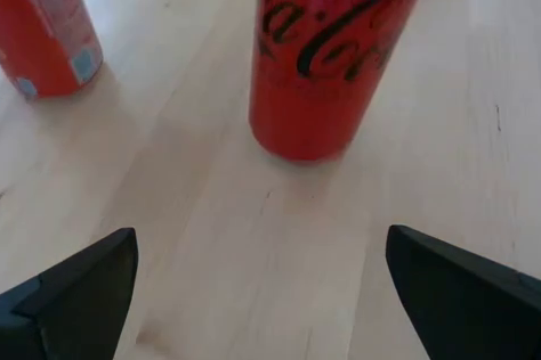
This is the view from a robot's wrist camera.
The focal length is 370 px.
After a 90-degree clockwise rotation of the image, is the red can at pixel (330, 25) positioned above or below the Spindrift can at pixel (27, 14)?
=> Below.
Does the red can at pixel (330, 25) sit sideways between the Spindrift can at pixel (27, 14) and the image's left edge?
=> No.
